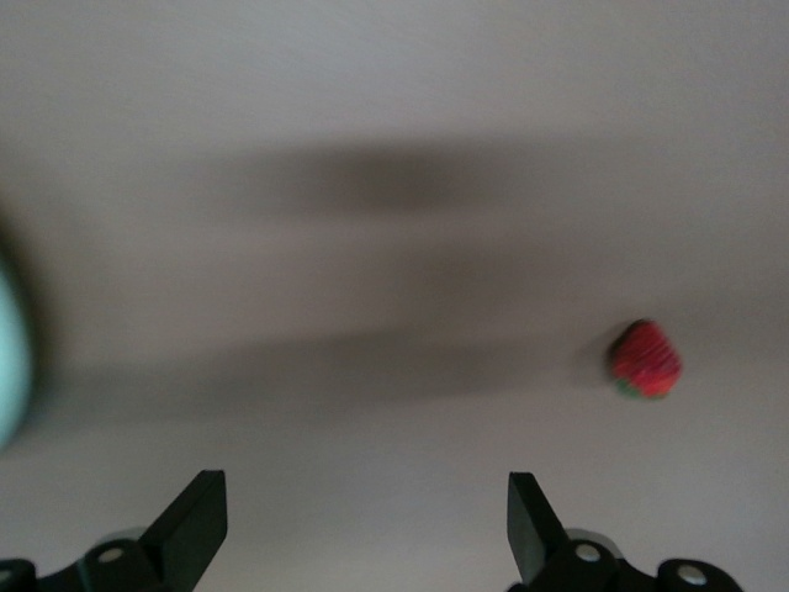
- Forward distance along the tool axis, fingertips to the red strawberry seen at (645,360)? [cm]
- approx. 7.7 centimetres
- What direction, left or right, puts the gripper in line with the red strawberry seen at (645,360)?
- right
